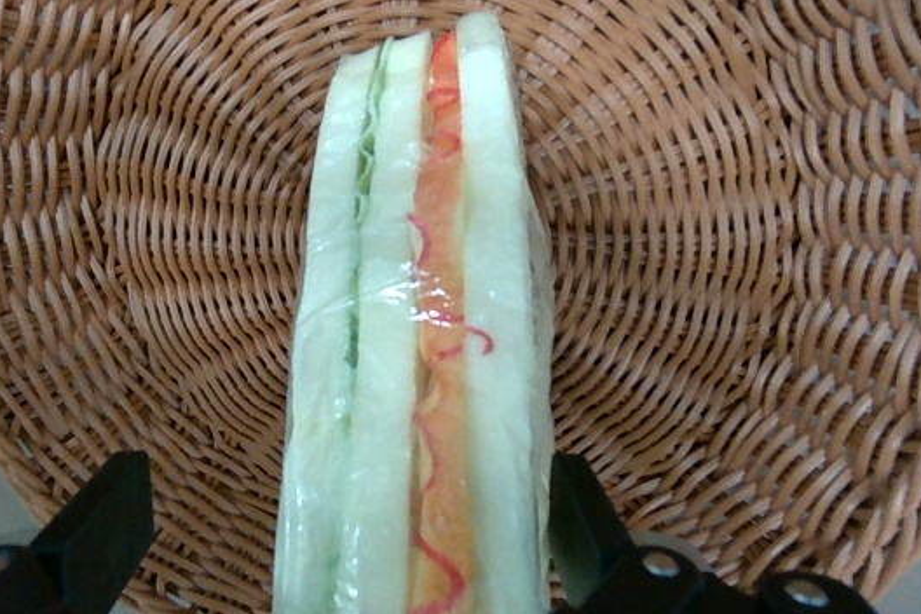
nearest to gripper (the round reddish-brown wicker basket at (105, 166) | the sandwich at (421, 379)): The sandwich.
